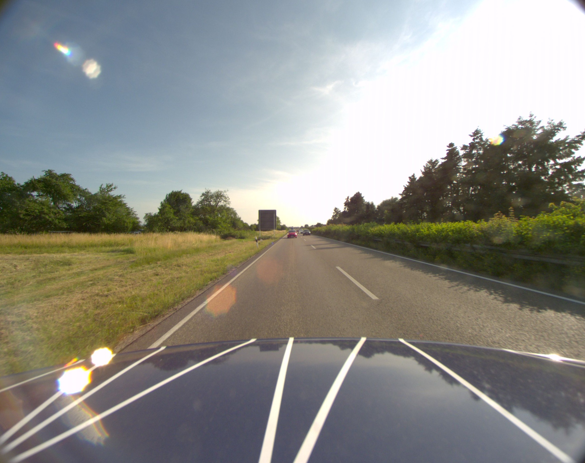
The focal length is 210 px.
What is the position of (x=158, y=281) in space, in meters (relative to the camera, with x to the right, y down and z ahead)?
(-5.06, 1.87, 8.06)

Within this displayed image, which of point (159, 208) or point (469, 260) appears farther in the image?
point (159, 208)

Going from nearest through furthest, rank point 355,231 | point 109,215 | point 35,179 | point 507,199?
1. point 355,231
2. point 507,199
3. point 109,215
4. point 35,179

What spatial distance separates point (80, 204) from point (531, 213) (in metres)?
75.8

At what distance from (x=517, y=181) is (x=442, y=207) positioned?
40.1ft

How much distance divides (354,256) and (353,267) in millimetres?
3450

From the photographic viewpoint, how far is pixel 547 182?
25.5m

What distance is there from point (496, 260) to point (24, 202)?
60887mm

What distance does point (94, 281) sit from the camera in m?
8.20

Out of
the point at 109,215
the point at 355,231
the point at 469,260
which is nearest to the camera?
the point at 469,260

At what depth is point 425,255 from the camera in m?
10.1

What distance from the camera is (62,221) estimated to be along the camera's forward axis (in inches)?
1248

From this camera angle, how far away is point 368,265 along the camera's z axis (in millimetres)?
9310

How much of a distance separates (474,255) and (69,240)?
29588 millimetres

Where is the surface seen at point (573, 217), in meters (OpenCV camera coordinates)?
(9.51, -0.47, 7.26)

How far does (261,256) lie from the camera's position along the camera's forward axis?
13105 mm

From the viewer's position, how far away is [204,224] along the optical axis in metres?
43.2

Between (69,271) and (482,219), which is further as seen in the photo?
(482,219)

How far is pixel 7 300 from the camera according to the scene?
6.37 meters

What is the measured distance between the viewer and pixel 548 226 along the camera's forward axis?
5.81m

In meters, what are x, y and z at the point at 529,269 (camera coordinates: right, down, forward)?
(7.14, 1.16, 6.46)

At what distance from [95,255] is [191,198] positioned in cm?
2504

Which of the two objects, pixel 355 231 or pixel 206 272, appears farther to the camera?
pixel 355 231
